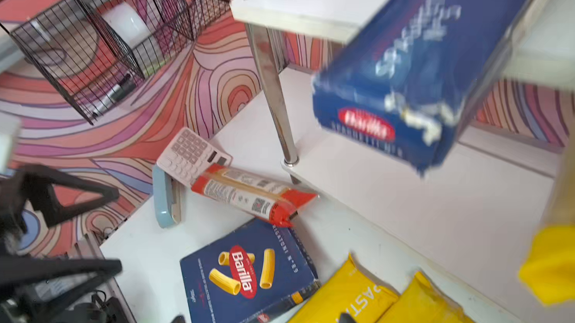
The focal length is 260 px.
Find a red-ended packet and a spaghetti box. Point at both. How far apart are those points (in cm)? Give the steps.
Red-ended packet: pixel (270, 199), depth ≈ 46.7 cm
Spaghetti box: pixel (250, 274), depth ≈ 41.2 cm
Offset in the image plane ≈ 11.4 cm
Depth offset = 46.7 - 41.2 = 5.5 cm
Distance = sqrt(offset in the image plane^2 + depth offset^2) = sqrt(11.4^2 + 5.5^2) = 12.7 cm
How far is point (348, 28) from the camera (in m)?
0.213
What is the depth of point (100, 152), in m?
0.611
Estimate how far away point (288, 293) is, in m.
0.381
